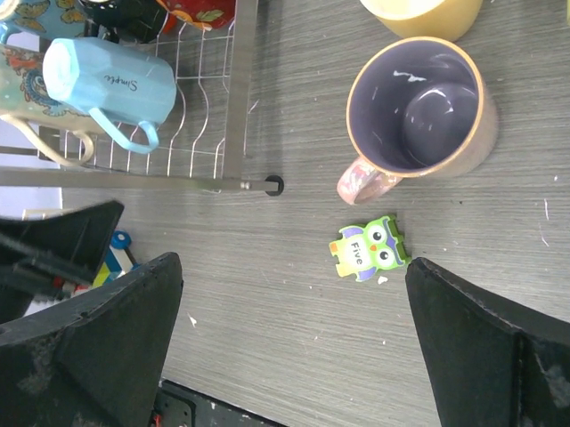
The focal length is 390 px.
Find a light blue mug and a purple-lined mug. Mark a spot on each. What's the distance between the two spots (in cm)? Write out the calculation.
Light blue mug: at (104, 77), depth: about 37.1 cm
Purple-lined mug: at (422, 110), depth: about 34.6 cm
Gap in the image plane: about 30.3 cm
Depth gap = 37.1 - 34.6 = 2.5 cm
Distance = sqrt(gap in the image plane^2 + depth gap^2) = sqrt(30.3^2 + 2.5^2) = 30.4 cm
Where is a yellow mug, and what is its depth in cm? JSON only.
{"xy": [432, 18], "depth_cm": 25.5}
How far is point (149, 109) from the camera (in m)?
0.421
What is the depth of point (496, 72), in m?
0.315
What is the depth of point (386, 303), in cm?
38.0
